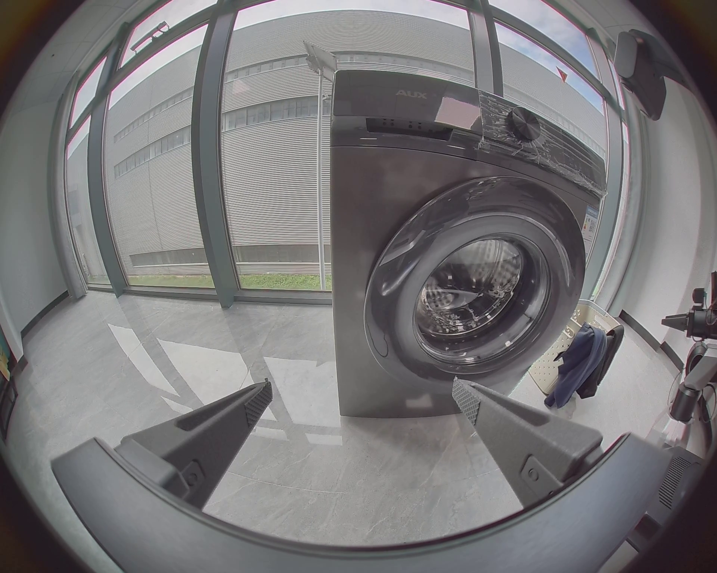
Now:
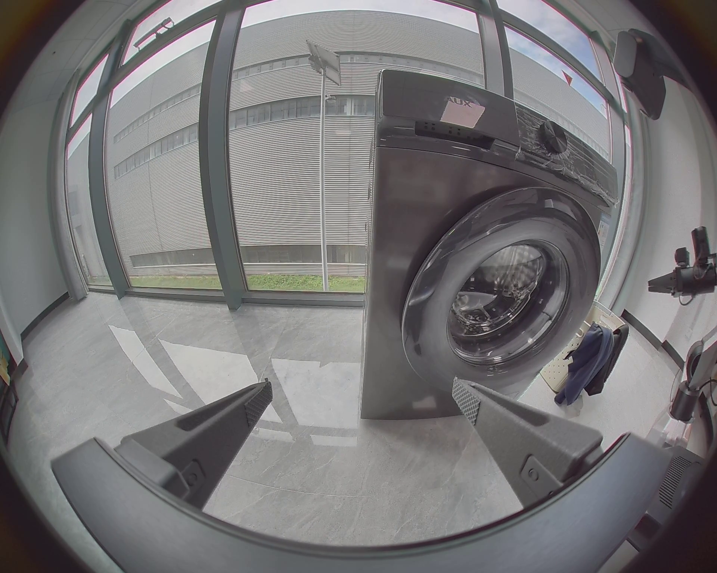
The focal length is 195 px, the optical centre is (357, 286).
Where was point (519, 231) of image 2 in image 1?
[487, 224]
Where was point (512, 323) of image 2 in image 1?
[492, 324]
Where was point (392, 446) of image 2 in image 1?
[371, 445]
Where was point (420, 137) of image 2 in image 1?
[376, 134]
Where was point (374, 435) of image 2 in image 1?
[353, 432]
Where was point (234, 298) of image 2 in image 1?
[226, 297]
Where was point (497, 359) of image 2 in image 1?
[474, 360]
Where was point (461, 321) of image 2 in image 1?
[436, 319]
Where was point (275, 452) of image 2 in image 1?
[256, 445]
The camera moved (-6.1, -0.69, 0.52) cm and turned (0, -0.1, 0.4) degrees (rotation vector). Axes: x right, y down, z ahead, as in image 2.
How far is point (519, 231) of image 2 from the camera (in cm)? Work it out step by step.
In image 1: (487, 224)
Lens distortion: too large to triangulate
Depth ~ 24.2 cm
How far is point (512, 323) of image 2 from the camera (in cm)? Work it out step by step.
In image 1: (492, 324)
Lens distortion: too large to triangulate
Depth ~ 42.7 cm
